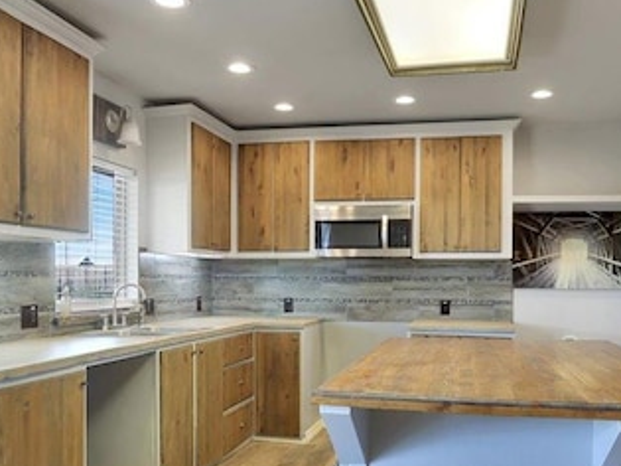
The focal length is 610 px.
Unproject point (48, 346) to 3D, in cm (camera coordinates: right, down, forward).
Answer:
(-119, 52, 277)

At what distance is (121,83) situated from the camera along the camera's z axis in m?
3.96

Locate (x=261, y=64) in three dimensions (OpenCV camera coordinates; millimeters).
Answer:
(-271, -935, 3524)

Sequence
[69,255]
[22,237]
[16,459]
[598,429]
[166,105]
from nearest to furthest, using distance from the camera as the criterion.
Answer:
[598,429] → [16,459] → [22,237] → [69,255] → [166,105]

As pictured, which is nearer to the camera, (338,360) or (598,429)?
(598,429)

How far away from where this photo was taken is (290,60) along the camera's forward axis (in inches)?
136

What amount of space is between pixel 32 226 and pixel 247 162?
2481 millimetres

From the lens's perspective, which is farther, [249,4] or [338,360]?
[338,360]

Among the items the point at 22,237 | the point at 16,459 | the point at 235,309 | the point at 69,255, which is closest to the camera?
the point at 16,459

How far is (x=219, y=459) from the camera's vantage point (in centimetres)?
385

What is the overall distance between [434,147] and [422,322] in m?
1.34

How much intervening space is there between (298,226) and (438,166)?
3.86ft

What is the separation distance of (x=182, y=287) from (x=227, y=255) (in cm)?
43

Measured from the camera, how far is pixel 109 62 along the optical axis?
356 centimetres

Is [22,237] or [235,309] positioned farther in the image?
[235,309]

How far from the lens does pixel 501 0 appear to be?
7.56 ft

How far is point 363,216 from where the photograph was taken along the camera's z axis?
4688 millimetres

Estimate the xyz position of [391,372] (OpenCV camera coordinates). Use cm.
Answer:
(28, 48, 202)

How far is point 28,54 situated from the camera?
2.71 metres

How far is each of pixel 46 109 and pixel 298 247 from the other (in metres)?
2.40

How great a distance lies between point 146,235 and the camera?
4.25m

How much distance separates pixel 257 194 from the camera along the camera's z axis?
4.97m

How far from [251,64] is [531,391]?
251 cm
